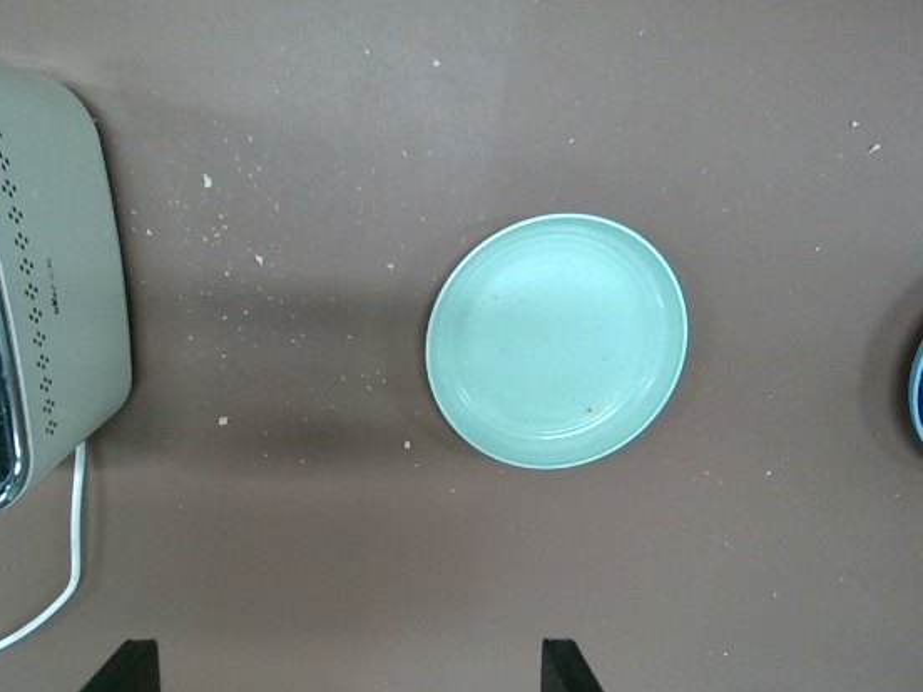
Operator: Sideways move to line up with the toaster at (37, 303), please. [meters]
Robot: My estimate is 0.185 m to the left.
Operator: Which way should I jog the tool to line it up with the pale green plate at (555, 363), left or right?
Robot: Right.
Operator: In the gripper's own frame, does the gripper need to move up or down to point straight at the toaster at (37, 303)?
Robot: Shift up.
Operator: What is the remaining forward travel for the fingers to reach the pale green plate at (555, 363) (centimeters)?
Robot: 35.8 cm in the pointing direction.
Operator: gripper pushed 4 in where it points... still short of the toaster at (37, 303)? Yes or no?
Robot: Yes.
